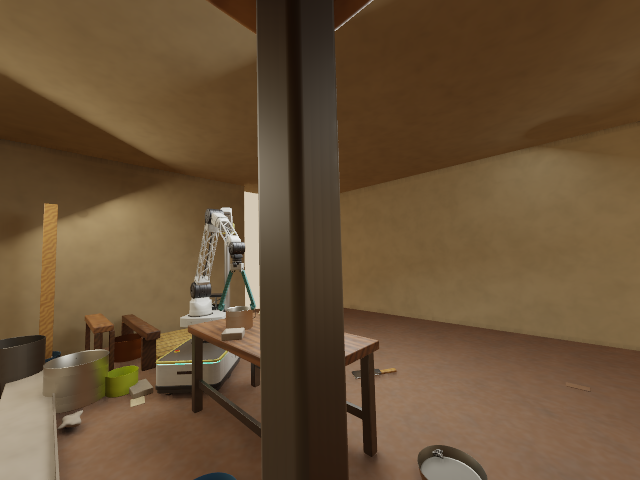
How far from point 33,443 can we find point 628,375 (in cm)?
423.3

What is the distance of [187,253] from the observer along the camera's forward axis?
4090 mm

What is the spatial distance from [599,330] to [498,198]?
1.865 m

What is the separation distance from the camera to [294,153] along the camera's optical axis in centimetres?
21.0

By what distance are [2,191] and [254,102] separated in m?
2.941

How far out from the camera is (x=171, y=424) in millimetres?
1721

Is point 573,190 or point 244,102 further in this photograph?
point 573,190

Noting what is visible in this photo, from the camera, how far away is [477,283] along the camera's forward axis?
3.792 meters

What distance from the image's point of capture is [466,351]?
2.858m

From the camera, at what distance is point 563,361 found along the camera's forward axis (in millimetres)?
2534

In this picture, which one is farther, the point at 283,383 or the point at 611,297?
the point at 611,297

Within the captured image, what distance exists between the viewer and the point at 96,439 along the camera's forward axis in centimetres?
159.5

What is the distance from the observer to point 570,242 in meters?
3.129

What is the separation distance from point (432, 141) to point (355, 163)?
3.554ft

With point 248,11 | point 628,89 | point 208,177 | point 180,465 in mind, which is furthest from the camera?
point 208,177

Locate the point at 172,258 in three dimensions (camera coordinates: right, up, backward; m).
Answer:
(-2.219, -0.278, -3.932)

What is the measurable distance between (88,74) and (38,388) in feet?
7.857

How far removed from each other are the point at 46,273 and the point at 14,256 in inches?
21.46

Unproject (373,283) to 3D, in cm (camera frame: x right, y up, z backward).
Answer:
(102.3, -83.2, -499.7)

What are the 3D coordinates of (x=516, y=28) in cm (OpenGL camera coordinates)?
(119.6, 128.8, -159.1)

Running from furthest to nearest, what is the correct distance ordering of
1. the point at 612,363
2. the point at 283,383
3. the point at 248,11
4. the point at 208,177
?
the point at 208,177
the point at 612,363
the point at 248,11
the point at 283,383

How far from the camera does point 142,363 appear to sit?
2.565 m
